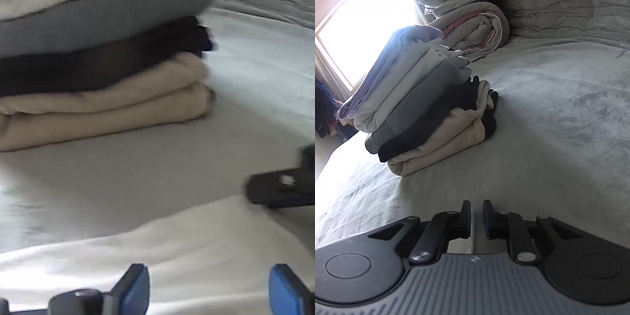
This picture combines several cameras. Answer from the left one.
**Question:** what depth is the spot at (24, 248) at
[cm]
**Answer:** 23.2 cm

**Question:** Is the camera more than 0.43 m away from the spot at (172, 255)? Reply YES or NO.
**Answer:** NO

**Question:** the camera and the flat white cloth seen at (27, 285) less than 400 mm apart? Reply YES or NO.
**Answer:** YES

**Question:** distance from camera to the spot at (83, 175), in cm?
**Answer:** 29.4 cm

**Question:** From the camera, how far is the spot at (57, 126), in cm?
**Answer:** 31.9 cm

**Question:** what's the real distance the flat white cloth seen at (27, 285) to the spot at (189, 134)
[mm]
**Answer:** 186 mm

